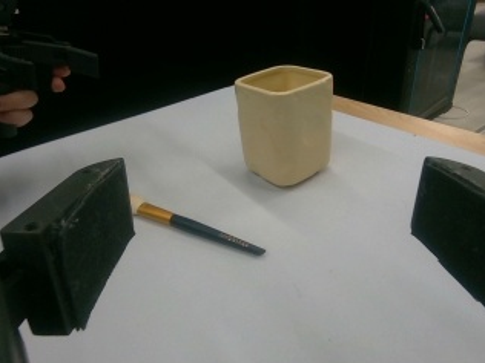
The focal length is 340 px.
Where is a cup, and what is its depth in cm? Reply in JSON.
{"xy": [283, 94], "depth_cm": 30.7}
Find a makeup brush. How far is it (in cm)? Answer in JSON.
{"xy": [143, 209], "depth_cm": 34.8}
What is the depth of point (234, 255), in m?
0.293
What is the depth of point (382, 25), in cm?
141.6
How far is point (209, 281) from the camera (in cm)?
27.1
